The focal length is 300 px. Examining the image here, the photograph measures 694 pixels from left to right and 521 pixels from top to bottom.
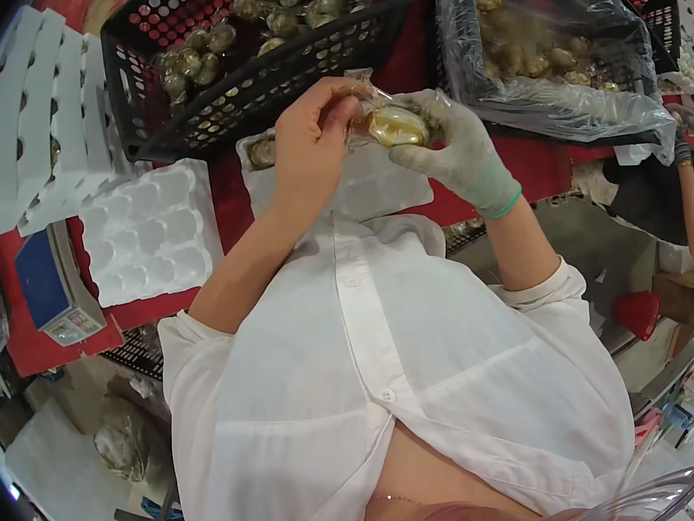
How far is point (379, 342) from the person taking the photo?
19.8 centimetres

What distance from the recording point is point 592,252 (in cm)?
135.1

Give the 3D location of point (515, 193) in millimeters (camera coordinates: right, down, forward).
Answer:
(157, -65, 245)

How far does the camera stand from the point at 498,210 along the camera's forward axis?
25.6 cm

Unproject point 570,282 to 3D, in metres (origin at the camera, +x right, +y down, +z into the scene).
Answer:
(0.266, 0.028, 0.287)

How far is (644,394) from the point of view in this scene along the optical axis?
76.9 centimetres

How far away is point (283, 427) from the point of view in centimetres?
17.3

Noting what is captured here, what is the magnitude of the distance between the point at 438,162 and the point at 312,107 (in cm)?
11.6

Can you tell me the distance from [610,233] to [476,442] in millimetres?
1943

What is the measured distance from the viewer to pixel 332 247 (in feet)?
1.019

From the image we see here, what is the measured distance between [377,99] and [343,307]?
17.7cm

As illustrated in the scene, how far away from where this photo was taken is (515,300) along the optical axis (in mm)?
324

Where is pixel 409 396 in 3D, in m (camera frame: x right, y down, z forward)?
(0.037, 0.088, 0.176)

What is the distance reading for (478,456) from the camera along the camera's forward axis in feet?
0.446

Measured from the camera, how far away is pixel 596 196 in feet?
1.951

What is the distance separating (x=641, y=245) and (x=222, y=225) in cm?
249.0

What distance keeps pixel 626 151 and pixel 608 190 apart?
5.03 inches
